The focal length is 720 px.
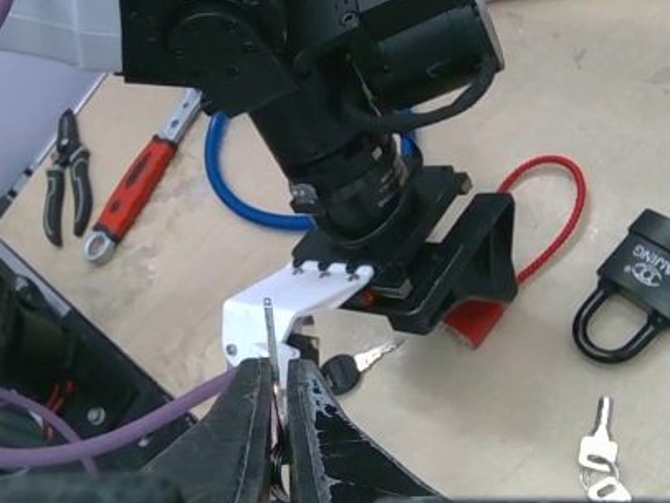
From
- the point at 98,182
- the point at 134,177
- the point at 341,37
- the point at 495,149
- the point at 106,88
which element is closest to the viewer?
the point at 341,37

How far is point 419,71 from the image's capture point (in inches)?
12.34

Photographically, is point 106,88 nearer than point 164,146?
No

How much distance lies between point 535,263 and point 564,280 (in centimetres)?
2.1

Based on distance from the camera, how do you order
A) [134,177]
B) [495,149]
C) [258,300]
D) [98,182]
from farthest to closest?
[98,182] → [134,177] → [495,149] → [258,300]

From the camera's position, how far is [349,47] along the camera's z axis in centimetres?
30.6

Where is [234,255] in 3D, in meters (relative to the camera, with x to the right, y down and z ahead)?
(-0.083, 0.003, 0.582)

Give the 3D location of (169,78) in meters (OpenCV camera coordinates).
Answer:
(-0.068, -0.070, 0.289)

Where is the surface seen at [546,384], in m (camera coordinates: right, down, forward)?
(0.124, 0.078, 0.430)

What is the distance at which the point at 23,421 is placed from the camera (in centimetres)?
58.9

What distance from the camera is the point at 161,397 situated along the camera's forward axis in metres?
0.55

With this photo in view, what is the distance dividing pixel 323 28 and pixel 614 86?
283 mm

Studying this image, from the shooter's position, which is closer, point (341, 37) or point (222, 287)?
point (341, 37)

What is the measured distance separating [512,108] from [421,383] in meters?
0.21

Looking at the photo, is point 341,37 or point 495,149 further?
point 495,149

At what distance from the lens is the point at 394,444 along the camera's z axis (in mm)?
454

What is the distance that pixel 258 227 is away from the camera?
583mm

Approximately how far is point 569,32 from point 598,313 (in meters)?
0.22

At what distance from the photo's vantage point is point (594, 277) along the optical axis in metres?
0.45

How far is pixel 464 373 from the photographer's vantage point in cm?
45.5

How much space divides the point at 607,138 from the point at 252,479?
453mm

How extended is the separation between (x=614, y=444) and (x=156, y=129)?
1.631 ft

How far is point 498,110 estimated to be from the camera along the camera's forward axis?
1.739ft
